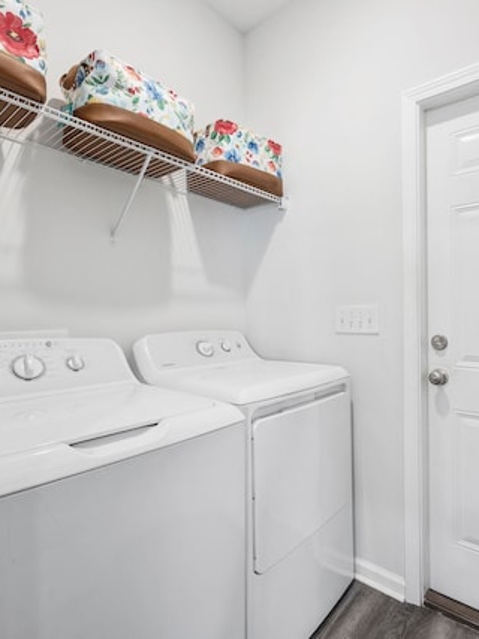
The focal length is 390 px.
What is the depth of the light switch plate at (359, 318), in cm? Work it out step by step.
Endpoints: (335, 320), (378, 320)
Real size ≈ 18.7 cm
Size in pixels = 378 - 335 = 43 px
Depth = focal length · real size / size in pixels = 390 · 18.7 / 43 = 169.6 cm
